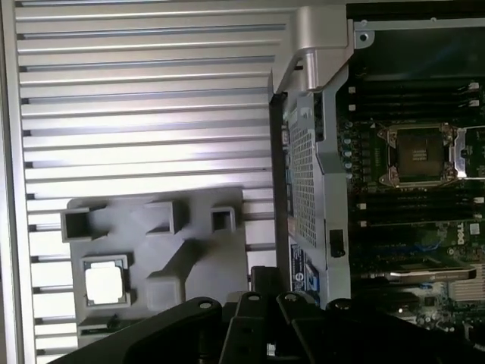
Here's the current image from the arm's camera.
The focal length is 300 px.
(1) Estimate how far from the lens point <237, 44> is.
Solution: 37.6 cm
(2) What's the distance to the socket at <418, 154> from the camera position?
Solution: 36.1 cm
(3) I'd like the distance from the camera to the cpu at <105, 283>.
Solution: 35.8 cm
